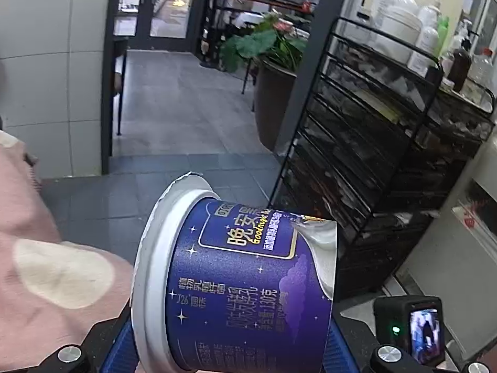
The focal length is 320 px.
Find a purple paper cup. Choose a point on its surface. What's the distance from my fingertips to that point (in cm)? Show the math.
Where the fingertips would meet: pixel (231, 293), depth ≈ 13.1 cm
Purple paper cup: pixel (231, 285), depth ≈ 9.1 cm
Forward = object depth - fingertip depth = 9.1 - 13.1 = -4.0 cm
Right of the fingertips ≈ 0.0 cm
Down from the fingertips ≈ -1.3 cm
Straight-line distance = √(forward² + right² + down²) = √((-4.0)² + 0.0² + (-1.3)²) = 4.2 cm
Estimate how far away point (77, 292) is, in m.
0.178
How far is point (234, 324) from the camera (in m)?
0.089
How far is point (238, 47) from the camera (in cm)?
185.1
